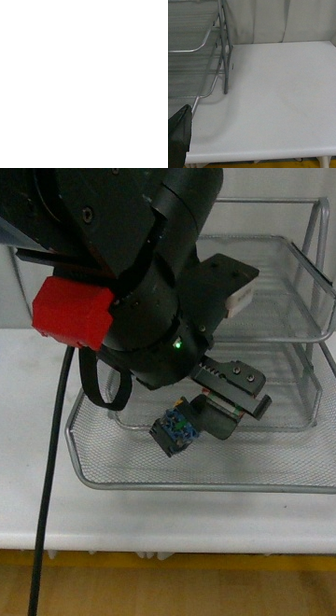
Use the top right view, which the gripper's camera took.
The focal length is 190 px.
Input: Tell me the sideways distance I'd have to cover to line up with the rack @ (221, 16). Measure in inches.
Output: left by 2.9 in
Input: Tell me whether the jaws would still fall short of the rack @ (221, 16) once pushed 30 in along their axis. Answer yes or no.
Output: no
